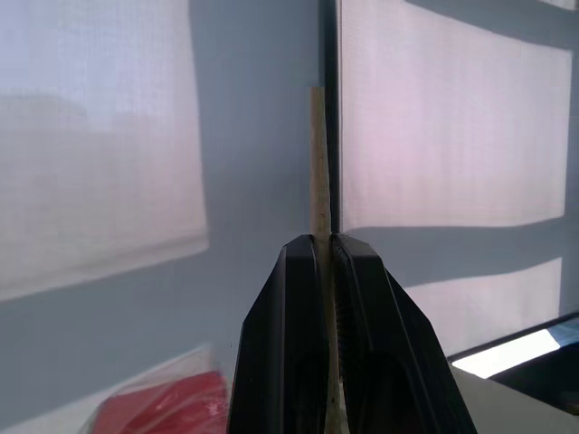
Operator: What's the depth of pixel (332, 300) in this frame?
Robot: The distance between the lens and pixel (332, 300) is 8.2 cm.
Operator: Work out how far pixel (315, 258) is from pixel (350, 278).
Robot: The segment joining pixel (315, 258) and pixel (350, 278) has a length of 0.9 cm.
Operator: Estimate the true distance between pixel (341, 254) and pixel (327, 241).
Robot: Measured in 3D, the distance from pixel (341, 254) to pixel (327, 241) is 1.1 cm.
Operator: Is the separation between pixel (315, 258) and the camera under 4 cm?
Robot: Nope.
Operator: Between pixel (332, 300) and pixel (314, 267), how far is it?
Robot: Measured point to point, pixel (314, 267) and pixel (332, 300) are 1.3 cm apart.
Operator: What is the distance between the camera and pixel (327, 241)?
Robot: Relative to the camera, pixel (327, 241) sits at a depth of 9.2 cm.
